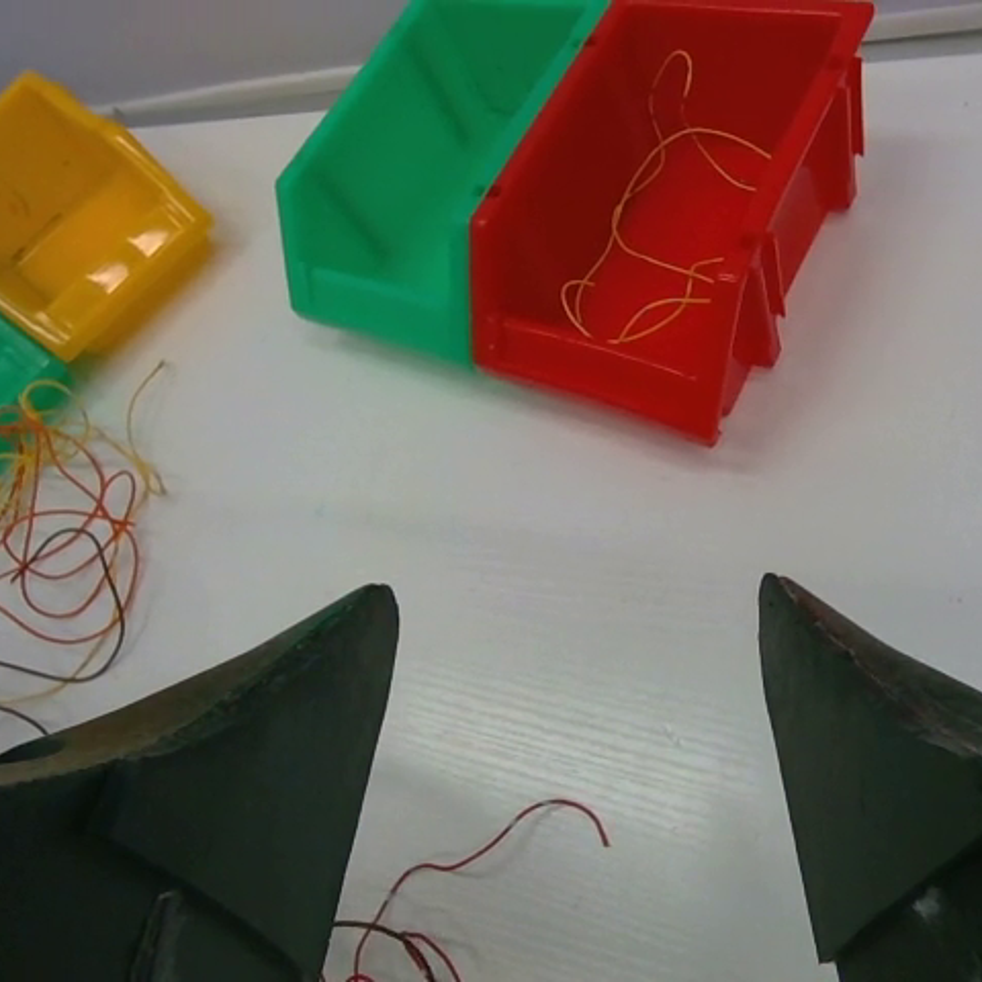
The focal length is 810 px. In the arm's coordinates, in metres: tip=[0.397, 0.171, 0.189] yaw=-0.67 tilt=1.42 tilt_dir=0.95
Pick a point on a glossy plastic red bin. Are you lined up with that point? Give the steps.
Glossy plastic red bin: pixel (778, 70)
Where the gripper would land if lowered vertically: (732, 778)
Gap right in the picture ~ 0.058 m
Gap up in the picture ~ 0.276 m
Picture right, in the arm's axes = (cos(yaw), sin(yaw)) = (cos(-0.67), sin(-0.67)) = (0.784, -0.621)
Picture up, in the arm's axes = (-sin(yaw), cos(yaw)) = (0.621, 0.784)
Move = gap right * picture right + gap up * picture up = 0.058 * (0.784, -0.621) + 0.276 * (0.621, 0.784) = (0.217, 0.180) m
Target = tip + move = (0.397, 0.171) + (0.217, 0.180) = (0.614, 0.351) m
Distance to move = sqrt(0.217**2 + 0.180**2) = 0.282 m
Lined up (within 0.02 m)? 0.282 >= 0.02, so no
